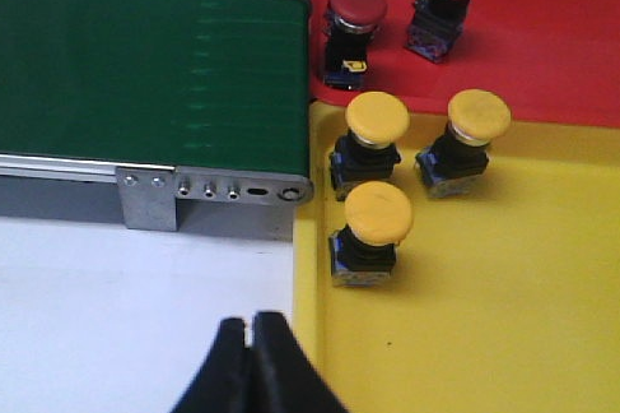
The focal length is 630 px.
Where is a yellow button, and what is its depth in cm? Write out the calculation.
Location: (377, 208)
Edges: (345, 213), (411, 213)
Apparent span = 411 - 345 = 66 px
Real span ≈ 3.5 cm
Depth = focal length · real span / apparent span = 630 · 3.5 / 66 = 33.4 cm
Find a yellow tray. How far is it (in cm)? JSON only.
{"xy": [499, 366], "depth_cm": 37.1}
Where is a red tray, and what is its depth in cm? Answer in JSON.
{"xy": [562, 36], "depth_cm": 52.8}
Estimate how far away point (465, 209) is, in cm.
43.0
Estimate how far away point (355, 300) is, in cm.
38.9
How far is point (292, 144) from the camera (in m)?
0.367
